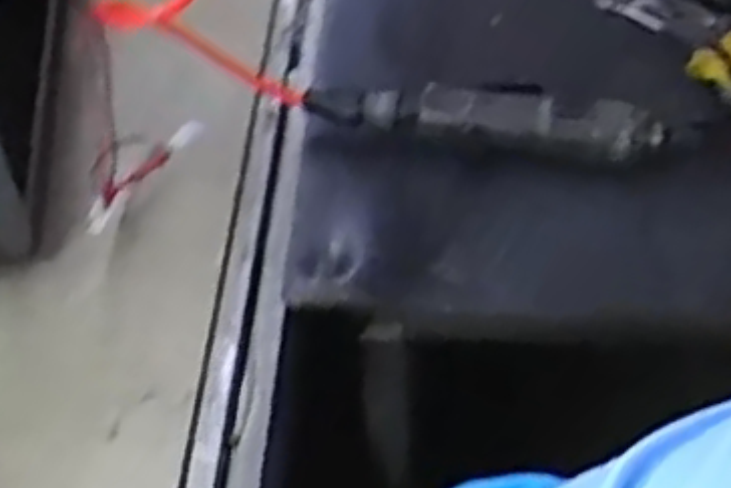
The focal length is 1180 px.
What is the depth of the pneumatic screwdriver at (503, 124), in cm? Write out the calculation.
Opposite edges: (303, 95), (702, 140)
Real size across the line of sight ≈ 25.6 cm
Size in the image = sqrt((702 - 303)^2 + (140 - 95)^2) = 402 px
Distance = focal length * real size / size in the image = 1180 * 25.6 / 402 = 75.1 cm
